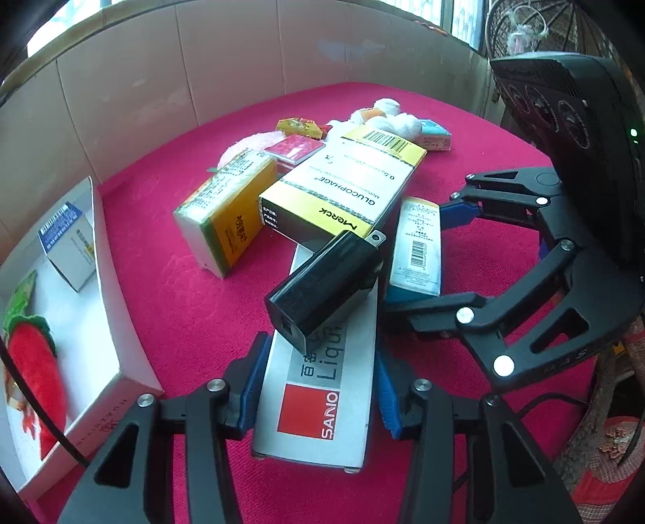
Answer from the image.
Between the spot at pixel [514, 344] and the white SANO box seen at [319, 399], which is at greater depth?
The white SANO box seen at [319, 399]
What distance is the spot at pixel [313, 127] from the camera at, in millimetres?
189 mm
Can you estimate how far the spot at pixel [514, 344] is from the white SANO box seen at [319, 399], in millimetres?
76 mm
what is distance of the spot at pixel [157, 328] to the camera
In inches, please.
5.2 in
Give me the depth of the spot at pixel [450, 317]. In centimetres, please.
9.4 cm
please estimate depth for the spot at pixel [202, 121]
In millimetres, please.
340 mm
